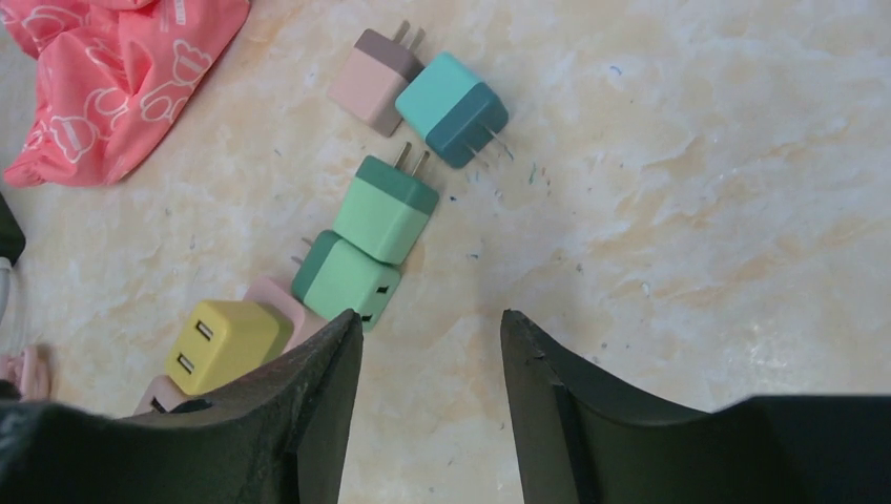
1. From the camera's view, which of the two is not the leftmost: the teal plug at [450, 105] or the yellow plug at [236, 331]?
the teal plug
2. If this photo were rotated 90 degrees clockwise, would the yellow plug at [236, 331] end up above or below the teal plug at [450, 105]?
above
